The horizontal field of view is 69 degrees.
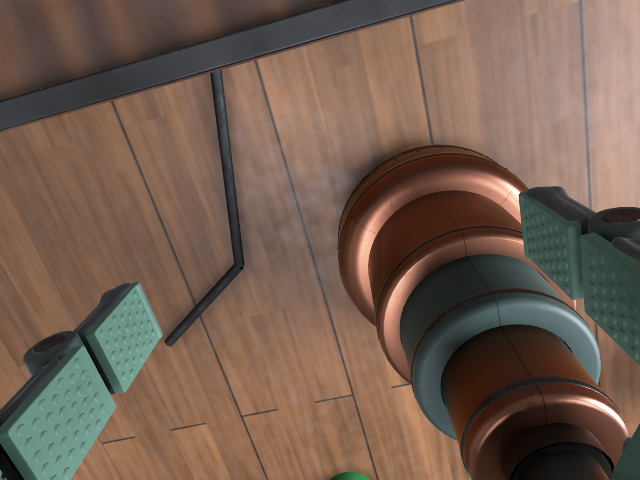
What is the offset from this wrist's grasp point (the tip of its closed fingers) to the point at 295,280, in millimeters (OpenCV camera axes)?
(-76, 110, 1215)

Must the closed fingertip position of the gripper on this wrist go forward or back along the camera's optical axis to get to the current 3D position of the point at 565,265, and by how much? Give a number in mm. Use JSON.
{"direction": "back", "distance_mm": 38}

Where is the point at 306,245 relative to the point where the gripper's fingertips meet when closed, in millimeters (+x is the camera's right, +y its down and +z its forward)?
(-42, 6, 1172)

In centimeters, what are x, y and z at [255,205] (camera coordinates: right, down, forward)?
(-18.0, -9.6, 130.0)

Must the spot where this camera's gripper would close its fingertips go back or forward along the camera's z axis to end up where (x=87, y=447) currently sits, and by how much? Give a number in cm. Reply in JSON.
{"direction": "back", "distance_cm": 4.2}

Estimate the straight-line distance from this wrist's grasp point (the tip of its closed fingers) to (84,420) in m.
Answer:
0.089

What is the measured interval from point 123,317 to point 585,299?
0.142m

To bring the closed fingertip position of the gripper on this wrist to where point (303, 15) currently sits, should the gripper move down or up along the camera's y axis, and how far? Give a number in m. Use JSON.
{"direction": "up", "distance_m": 0.163}

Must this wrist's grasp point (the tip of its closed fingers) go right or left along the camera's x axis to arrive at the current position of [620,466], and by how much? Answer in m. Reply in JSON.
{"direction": "right", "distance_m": 0.037}

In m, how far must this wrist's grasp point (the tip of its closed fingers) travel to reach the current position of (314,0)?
0.238

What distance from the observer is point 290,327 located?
144.7 centimetres

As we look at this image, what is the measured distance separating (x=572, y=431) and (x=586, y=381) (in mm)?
72

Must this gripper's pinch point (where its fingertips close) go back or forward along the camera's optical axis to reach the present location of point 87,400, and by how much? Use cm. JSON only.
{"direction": "back", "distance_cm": 3.8}

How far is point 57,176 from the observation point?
4.202 ft

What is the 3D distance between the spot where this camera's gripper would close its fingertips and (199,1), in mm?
255

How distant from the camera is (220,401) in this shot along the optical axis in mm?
1563

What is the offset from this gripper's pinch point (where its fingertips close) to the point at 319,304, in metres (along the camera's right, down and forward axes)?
(-0.004, 0.186, 1.244)

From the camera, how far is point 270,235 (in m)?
1.333

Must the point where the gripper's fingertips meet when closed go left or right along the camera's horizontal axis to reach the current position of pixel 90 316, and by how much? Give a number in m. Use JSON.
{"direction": "left", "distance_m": 0.079}

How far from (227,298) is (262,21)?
115.6 cm
